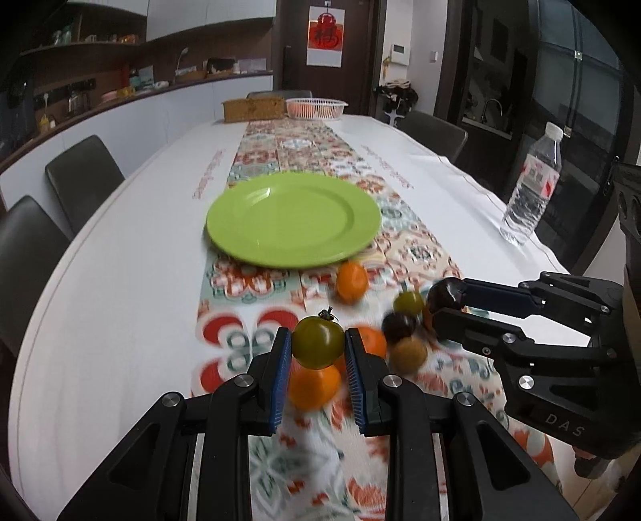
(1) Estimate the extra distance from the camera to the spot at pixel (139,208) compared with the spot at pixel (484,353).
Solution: roughly 24.3 cm
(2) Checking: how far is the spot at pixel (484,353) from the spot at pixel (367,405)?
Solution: roughly 7.3 cm
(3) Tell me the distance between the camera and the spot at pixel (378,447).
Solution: roughly 13.4 cm
